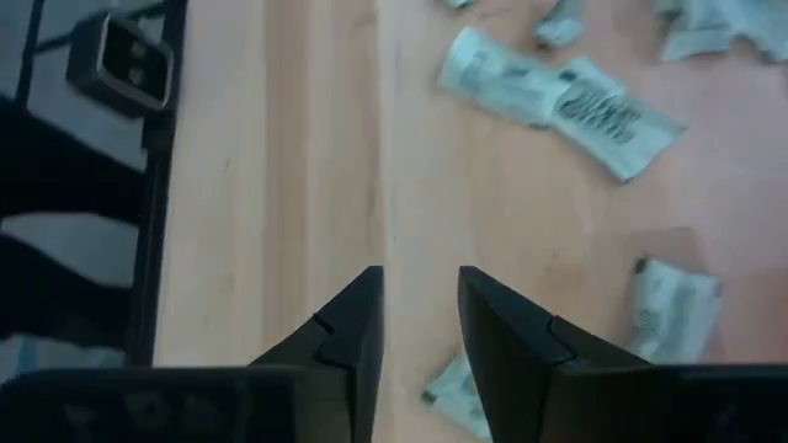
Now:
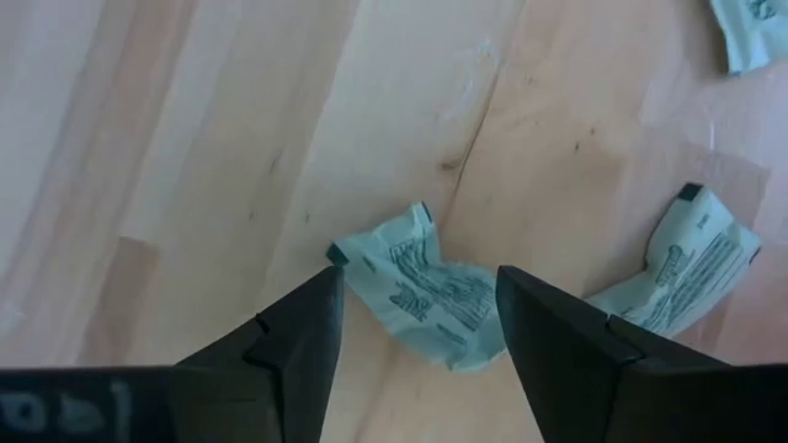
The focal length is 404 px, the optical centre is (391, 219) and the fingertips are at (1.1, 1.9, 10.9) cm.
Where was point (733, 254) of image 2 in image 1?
[695, 297]
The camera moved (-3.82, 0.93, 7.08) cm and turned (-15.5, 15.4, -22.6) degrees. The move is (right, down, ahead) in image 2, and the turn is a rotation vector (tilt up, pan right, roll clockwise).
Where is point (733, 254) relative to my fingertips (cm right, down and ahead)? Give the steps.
In image 1: (695, 297)
Lens distortion: small
Without the rotation = (695, 297) rotated by (15.5, -15.4, 22.6) degrees = (521, 259)
Shift in x = 521 - 733 = -212 px
Pixels from centre = 521 - 391 = 130 px
Depth = (focal length · move right - pixels from centre · move ahead) / shift = (404 · (-3.82) - 130 · 7.08) / (-212) = (-1543.28 - 920.4) / (-212) = -2463.68 / (-212) = 11.6 cm
Right of the camera ≈ 10.0 cm
Down from the camera ≈ 1.0 cm
Offset = (right, down, depth) - fingertips = (10.0, 1.0, 11.6) - (1.1, 1.9, 10.9) = (8.9, -0.9, 0.7) cm
Between the fingers? no
